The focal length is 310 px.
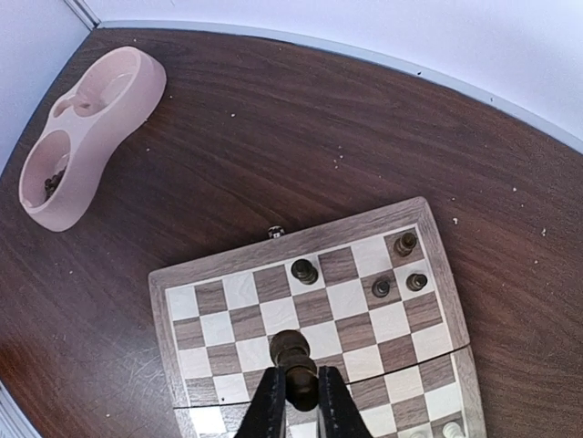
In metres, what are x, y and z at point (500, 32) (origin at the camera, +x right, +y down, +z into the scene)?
(0.222, -0.200, 0.244)

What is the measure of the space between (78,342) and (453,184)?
49.0 cm

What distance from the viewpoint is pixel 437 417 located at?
214 millimetres

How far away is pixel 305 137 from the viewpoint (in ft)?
1.101

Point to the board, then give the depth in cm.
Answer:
(163, 337), 27.3 cm

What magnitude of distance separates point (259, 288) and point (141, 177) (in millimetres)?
217

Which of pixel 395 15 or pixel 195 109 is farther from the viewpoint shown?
pixel 195 109

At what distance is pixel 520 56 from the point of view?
0.831 ft

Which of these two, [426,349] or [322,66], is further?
[322,66]

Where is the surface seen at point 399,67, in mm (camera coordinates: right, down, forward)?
(133, -192, 354)

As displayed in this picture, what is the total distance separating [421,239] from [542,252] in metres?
0.154

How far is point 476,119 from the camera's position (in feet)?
1.018

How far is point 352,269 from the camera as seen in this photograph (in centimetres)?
26.5

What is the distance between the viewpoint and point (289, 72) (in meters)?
0.366

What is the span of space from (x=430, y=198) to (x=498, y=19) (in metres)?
0.214

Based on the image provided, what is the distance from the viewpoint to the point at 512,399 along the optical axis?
223 millimetres

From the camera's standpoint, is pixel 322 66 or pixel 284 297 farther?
pixel 322 66

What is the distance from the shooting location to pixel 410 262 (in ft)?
0.846
